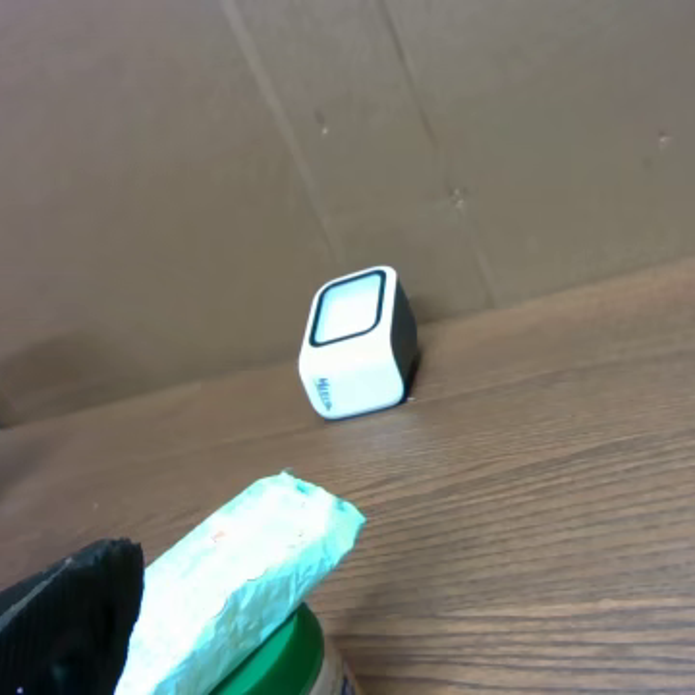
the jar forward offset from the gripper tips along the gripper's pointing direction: 9.0 cm
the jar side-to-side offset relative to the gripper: left by 5.5 cm
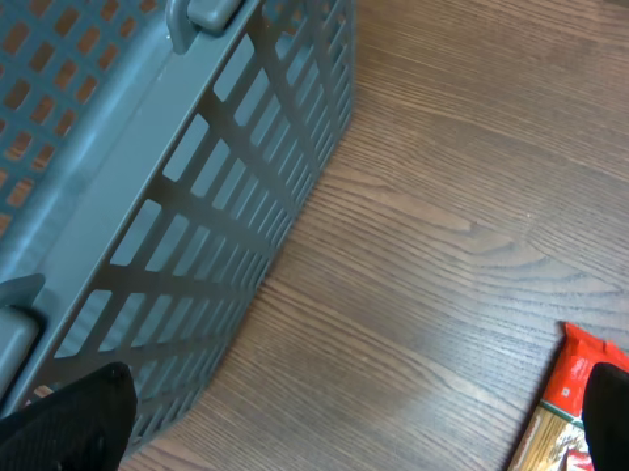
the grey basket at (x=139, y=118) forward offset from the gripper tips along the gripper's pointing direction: 5.0 cm
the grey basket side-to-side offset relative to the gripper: left by 5.9 cm
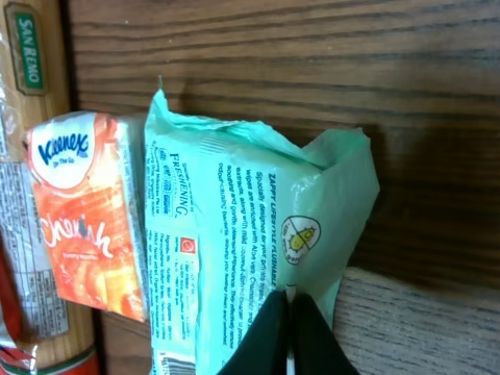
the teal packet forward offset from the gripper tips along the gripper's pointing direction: 0.6 cm
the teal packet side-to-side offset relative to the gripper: left by 0.9 cm
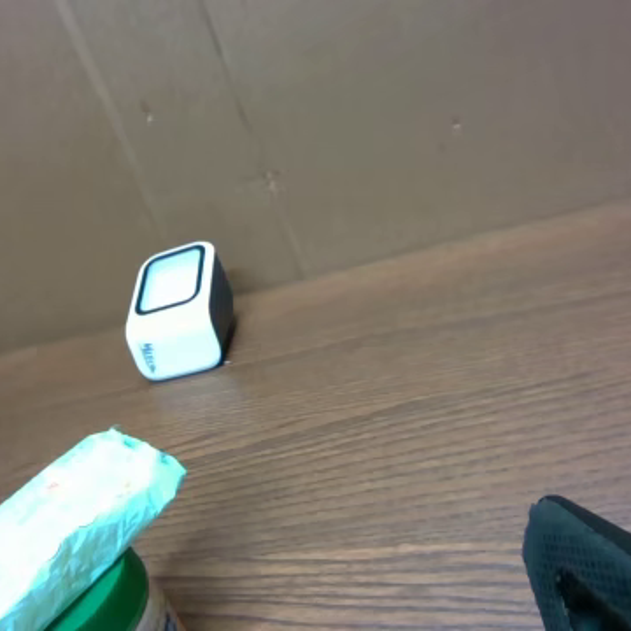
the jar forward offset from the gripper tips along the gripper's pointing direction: 9.0 cm
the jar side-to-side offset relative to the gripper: left by 5.5 cm
